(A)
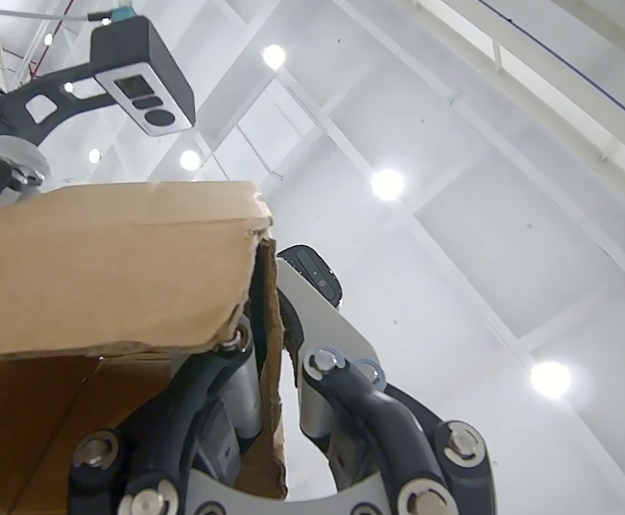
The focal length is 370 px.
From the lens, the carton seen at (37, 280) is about 0.08 m away.
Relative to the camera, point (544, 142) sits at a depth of 4.48 m.
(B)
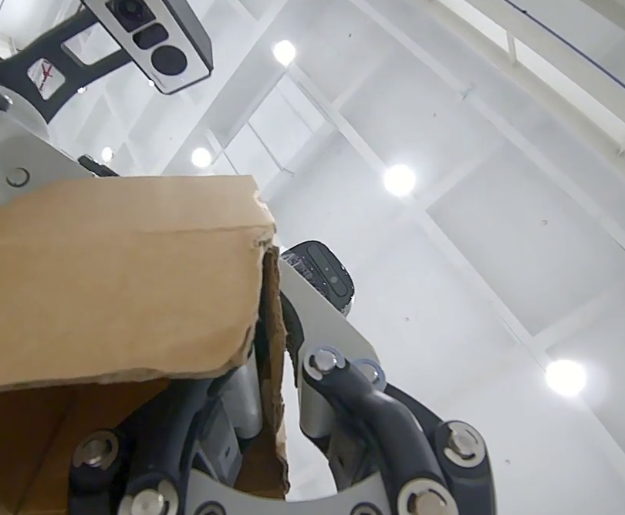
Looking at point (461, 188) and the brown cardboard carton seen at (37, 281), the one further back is point (461, 188).
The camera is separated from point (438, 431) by 0.08 m.
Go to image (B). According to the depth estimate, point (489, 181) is 4.79 m from the camera.
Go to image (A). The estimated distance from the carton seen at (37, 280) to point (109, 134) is 8.37 m.
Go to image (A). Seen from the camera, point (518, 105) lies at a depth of 4.41 m.
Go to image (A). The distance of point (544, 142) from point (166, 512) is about 5.41 m.
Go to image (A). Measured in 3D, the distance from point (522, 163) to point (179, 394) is 5.30 m.
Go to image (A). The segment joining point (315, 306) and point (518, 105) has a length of 5.25 m.
